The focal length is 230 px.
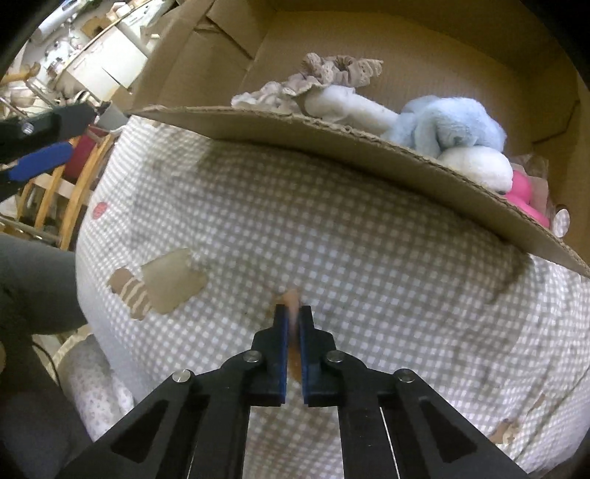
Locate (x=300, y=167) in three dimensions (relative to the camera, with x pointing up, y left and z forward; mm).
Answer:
(54, -4, 131)

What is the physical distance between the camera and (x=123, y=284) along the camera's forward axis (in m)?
0.146

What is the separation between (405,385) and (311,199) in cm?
10.5

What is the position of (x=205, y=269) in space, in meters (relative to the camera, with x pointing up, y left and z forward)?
(-0.009, 0.058, 0.142)

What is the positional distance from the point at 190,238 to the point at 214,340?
72 mm

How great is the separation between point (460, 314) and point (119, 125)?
194.1 centimetres

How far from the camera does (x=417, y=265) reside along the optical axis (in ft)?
0.354

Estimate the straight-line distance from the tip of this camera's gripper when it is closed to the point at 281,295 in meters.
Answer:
0.016

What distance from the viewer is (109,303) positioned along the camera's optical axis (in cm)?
13.9

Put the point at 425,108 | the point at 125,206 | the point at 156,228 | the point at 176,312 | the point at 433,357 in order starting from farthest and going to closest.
the point at 125,206 > the point at 156,228 > the point at 176,312 > the point at 433,357 > the point at 425,108

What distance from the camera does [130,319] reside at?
0.133 metres

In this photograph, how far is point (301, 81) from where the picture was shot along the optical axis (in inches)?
4.48

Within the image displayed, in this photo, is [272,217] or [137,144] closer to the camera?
[272,217]

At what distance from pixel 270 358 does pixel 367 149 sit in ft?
0.274

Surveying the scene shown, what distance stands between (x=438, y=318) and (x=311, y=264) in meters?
0.079

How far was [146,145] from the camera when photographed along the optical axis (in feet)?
0.623

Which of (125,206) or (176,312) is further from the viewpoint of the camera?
(125,206)

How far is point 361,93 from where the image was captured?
13.3 cm

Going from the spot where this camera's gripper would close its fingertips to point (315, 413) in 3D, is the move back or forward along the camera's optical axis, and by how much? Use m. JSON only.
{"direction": "back", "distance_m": 0.025}

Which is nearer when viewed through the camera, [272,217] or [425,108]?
[425,108]

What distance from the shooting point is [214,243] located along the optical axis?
0.143 meters

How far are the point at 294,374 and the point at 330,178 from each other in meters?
0.113

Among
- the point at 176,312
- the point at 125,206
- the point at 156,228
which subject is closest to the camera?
the point at 176,312

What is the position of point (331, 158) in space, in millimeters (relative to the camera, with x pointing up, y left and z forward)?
(54, -21, 118)

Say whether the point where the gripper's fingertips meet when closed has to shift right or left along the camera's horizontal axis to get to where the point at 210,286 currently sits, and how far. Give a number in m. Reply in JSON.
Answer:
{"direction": "left", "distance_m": 0.055}

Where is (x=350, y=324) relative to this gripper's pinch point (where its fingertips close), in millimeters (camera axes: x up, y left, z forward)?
(-1, -30, -13)

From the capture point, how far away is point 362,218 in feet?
0.388
